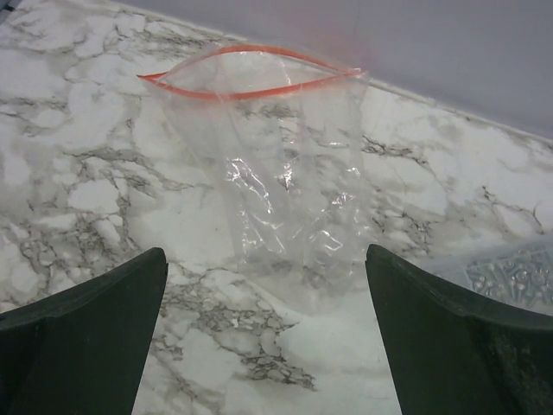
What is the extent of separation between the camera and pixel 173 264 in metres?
0.335

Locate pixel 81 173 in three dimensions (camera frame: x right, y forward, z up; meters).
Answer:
(-0.218, 0.372, 0.040)

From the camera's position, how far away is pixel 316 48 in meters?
0.406

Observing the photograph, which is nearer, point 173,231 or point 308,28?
point 173,231

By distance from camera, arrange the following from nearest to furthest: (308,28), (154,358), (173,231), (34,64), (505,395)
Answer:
1. (505,395)
2. (154,358)
3. (173,231)
4. (308,28)
5. (34,64)

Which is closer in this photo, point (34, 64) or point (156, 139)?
point (156, 139)

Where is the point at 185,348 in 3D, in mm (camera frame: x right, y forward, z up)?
(-85, 307, -127)

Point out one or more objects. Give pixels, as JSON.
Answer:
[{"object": "clear zip-top bag", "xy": [289, 173]}]

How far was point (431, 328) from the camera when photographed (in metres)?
0.085

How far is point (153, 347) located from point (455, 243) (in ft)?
1.002

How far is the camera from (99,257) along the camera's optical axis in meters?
0.339

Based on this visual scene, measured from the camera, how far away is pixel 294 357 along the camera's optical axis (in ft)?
0.993

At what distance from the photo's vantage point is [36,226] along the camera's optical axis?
352 mm

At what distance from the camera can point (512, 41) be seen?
0.302 m

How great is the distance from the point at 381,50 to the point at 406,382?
1.178ft

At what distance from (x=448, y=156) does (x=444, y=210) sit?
6.5 cm

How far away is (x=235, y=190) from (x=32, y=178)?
0.747ft

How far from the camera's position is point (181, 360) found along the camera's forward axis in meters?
0.304
